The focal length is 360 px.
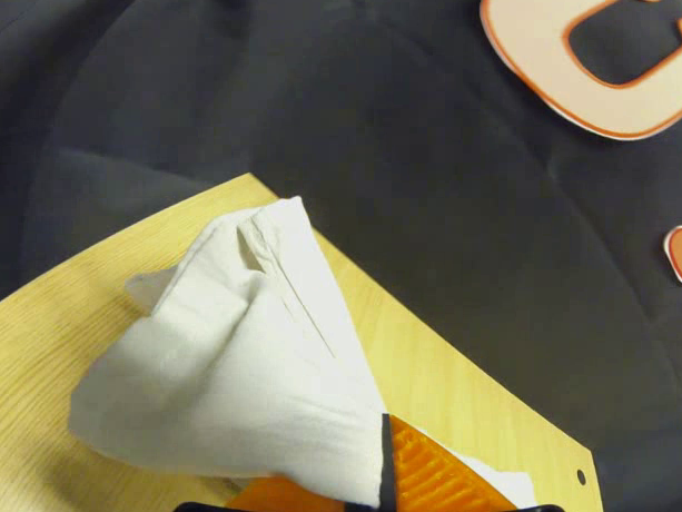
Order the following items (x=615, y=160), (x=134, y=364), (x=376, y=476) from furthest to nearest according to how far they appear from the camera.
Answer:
(x=615, y=160) → (x=134, y=364) → (x=376, y=476)

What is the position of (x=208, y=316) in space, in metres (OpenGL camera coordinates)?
(-0.060, -0.031, -0.152)

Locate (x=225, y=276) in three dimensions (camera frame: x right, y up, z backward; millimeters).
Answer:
(-55, -11, -163)

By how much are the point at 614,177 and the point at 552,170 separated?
0.280ft

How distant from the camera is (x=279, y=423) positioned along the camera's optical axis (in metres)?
0.113

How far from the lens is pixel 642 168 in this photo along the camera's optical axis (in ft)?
1.012

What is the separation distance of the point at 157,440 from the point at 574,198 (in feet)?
1.572

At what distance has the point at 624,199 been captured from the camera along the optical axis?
340mm

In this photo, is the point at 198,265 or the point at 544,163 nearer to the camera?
the point at 198,265

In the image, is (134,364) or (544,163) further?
(544,163)

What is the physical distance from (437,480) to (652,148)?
1.515ft

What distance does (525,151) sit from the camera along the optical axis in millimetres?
372

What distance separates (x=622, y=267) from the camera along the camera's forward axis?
38.4cm

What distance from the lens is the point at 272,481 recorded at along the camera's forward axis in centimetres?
8.6

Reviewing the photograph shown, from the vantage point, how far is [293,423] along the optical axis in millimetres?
114

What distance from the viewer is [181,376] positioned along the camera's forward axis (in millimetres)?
131

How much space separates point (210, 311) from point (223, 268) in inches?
0.94

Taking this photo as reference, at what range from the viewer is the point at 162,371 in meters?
0.132

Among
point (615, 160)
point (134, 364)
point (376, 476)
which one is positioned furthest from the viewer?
point (615, 160)

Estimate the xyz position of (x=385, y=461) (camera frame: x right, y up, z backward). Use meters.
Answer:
(0.013, -0.073, -0.094)

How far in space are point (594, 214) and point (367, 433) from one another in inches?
16.82

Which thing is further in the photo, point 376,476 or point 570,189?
point 570,189

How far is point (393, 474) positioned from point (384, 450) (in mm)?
16
